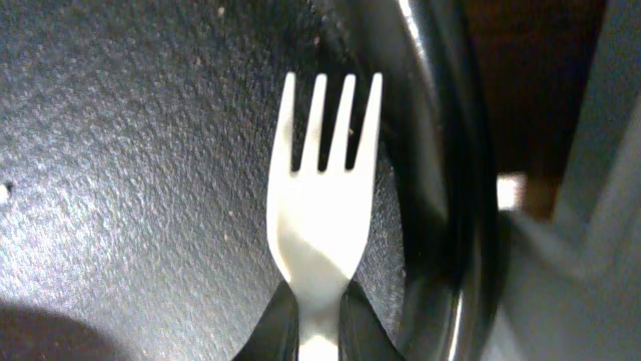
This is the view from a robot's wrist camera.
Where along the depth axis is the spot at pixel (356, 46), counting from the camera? 6.9 centimeters
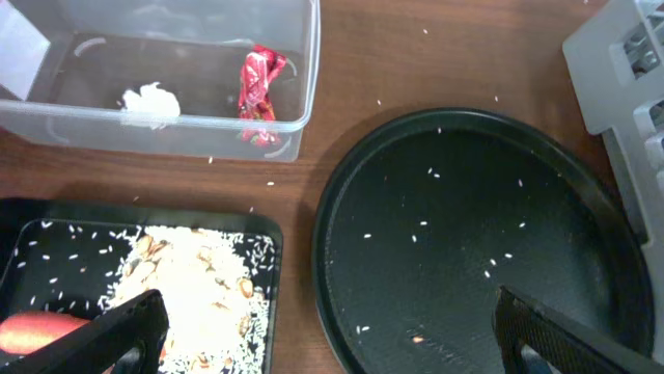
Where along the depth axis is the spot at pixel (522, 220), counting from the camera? 38.6 centimeters
